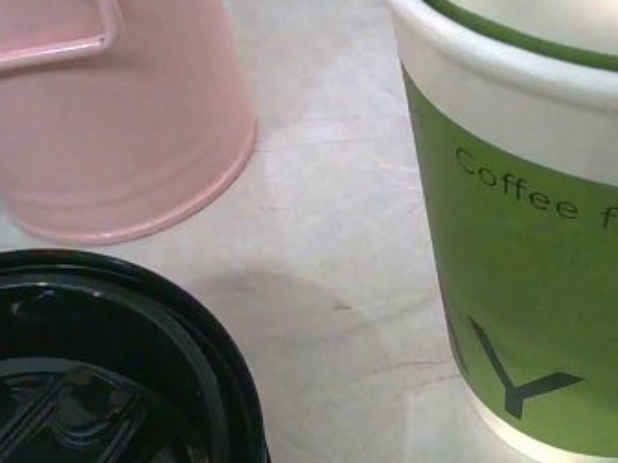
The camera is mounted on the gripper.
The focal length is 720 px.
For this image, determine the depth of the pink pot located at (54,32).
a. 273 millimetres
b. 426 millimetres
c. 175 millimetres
c

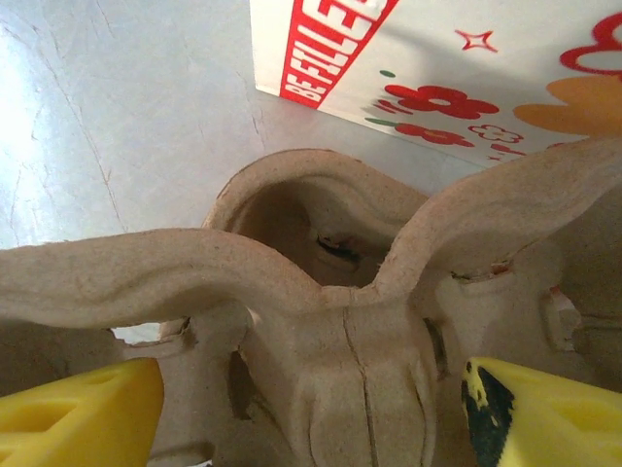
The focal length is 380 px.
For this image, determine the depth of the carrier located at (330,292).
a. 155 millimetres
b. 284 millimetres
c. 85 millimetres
c

